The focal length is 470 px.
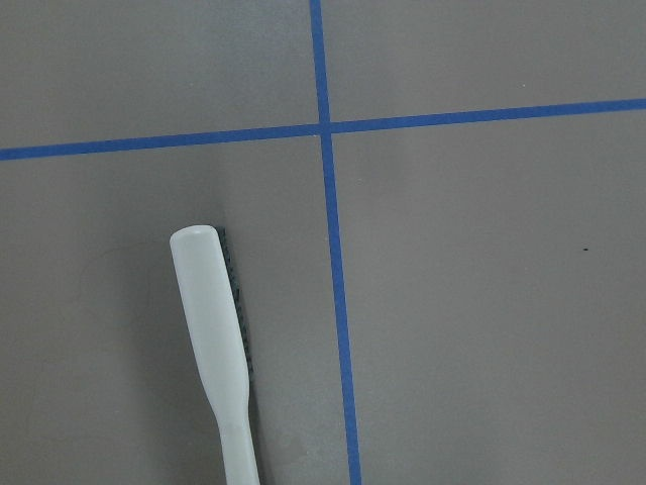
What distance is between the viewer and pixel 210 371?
0.36m

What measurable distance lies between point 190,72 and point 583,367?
44.7cm

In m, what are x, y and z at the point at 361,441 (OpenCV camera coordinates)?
(0.034, 0.180, 0.419)

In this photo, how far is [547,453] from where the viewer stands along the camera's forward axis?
42.5cm

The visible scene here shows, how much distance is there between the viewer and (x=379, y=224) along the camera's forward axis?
423 mm

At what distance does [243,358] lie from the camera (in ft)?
1.23

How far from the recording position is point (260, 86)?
0.42 meters

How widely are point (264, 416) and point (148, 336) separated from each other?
0.12m

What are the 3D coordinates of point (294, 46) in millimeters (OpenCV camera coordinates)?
(-27, -175, 422)

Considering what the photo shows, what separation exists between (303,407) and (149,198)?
231 mm

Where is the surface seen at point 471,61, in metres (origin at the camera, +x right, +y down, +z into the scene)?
(0.135, -0.165, 0.428)

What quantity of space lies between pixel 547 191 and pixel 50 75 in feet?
1.51

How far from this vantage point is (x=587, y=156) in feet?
1.41

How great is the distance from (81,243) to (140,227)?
0.05 meters

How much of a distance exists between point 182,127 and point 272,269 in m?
0.15

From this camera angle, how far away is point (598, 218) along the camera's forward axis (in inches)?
16.94

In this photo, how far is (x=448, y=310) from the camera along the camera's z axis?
0.42 m

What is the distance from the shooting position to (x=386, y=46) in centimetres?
42.5
